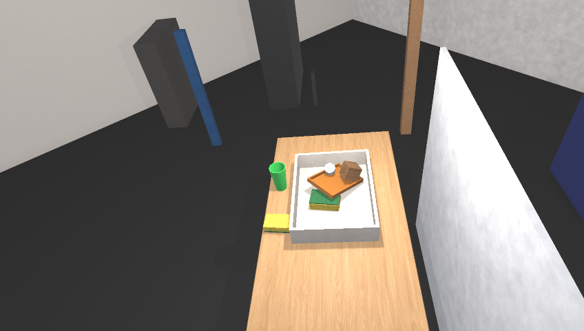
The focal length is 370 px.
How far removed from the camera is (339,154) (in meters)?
1.513

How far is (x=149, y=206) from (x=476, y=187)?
2105mm

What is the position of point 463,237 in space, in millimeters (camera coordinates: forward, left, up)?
(1255, -585, -245)

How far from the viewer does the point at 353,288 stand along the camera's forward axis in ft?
3.731

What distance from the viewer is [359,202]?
139.0 cm

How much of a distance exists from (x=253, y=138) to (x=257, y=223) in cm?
88.9

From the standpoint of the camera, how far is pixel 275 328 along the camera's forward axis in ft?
3.532

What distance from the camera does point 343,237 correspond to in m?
1.253

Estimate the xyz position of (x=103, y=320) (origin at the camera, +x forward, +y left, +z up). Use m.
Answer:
(1.940, 0.991, -0.814)

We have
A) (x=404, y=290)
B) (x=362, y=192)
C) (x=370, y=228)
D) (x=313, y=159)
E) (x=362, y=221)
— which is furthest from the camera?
(x=313, y=159)

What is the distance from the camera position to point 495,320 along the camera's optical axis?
1014 millimetres

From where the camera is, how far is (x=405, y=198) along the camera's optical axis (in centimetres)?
228.4

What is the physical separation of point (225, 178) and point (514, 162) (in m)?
1.944

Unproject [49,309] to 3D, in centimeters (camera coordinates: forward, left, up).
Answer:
(203.4, 133.9, -79.2)

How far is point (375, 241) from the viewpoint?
1255 mm

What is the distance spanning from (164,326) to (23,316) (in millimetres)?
835

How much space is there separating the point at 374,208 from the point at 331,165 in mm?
267

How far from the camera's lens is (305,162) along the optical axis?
5.101 feet

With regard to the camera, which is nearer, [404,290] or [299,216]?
[404,290]

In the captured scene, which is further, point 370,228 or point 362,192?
point 362,192

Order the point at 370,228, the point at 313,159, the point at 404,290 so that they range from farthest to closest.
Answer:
the point at 313,159
the point at 370,228
the point at 404,290

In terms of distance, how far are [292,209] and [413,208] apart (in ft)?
3.835

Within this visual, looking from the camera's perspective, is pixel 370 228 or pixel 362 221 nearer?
pixel 370 228
